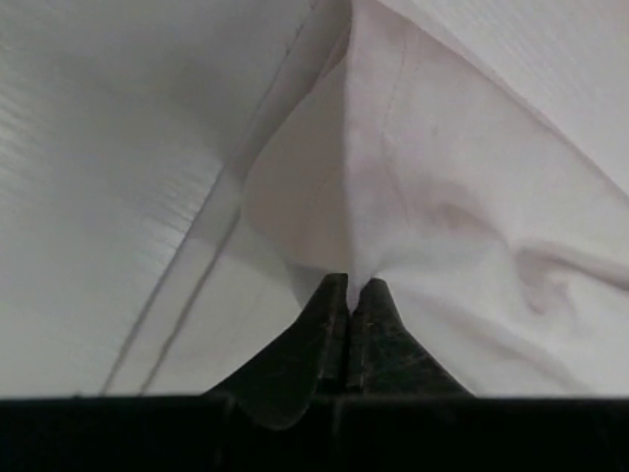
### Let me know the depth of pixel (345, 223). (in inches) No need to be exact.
8 inches

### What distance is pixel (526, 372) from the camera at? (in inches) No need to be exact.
10 inches

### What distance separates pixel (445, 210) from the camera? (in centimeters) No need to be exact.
21 centimeters

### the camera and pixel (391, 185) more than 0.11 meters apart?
yep

